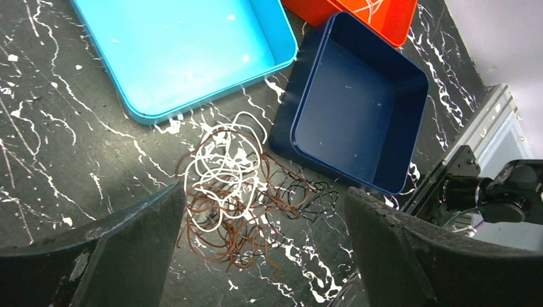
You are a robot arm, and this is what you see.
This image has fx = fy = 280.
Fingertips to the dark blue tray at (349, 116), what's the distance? Around 28.9 centimeters, I'd say.
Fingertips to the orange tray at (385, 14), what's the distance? Around 41.7 centimeters, I'd say.
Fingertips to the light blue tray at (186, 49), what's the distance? Around 22.3 centimeters, I'd say.
